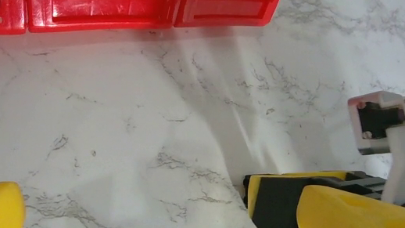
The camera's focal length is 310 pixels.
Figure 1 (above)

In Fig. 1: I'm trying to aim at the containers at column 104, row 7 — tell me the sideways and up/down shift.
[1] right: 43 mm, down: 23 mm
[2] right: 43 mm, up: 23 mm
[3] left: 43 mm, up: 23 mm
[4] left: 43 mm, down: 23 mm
3
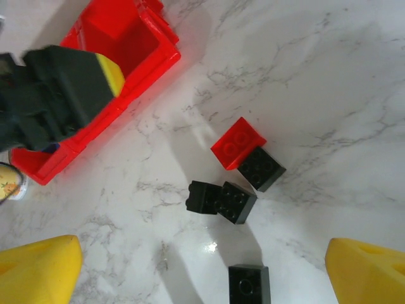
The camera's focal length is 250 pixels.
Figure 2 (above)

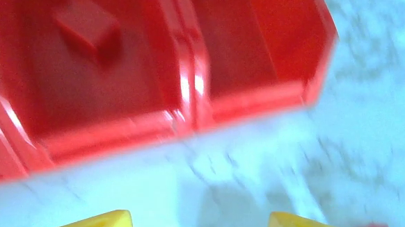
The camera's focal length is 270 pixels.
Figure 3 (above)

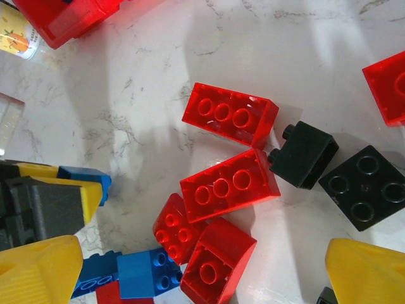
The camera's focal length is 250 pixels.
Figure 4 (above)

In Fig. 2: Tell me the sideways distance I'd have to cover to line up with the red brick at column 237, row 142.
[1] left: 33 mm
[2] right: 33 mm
2
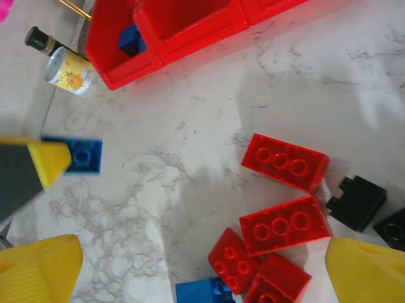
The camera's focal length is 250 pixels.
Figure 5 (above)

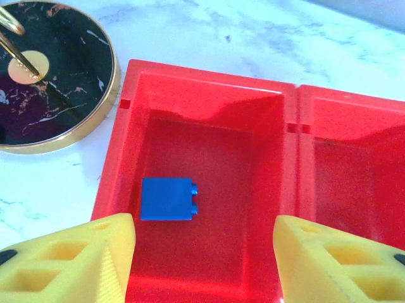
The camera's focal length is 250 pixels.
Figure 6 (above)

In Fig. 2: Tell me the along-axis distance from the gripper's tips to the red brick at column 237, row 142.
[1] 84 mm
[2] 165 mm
2
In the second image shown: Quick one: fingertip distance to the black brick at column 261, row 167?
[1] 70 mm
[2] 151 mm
2
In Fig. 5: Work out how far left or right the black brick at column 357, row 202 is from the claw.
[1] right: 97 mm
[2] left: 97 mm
1
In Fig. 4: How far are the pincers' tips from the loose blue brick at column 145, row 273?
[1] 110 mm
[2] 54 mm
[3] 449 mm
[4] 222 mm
1
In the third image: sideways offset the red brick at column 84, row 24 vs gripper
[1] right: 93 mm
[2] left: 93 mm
2
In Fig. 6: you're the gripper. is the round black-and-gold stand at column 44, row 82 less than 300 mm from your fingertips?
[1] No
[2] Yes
2
